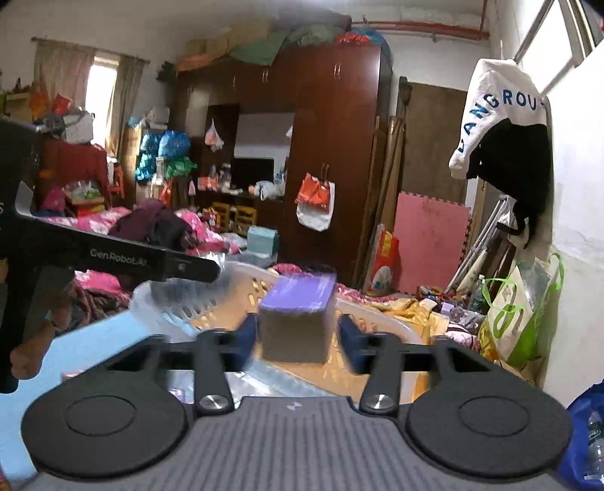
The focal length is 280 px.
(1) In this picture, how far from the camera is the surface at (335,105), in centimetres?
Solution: Looks like 225.4cm.
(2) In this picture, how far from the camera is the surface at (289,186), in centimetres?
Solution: Looks like 260.1cm.
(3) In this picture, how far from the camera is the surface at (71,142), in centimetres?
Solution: Looks like 205.6cm.
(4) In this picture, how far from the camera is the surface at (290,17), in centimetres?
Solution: Looks like 226.6cm.
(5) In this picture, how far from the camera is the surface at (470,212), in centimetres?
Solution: Looks like 234.1cm.
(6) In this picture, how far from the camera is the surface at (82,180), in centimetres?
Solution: Looks like 227.9cm.
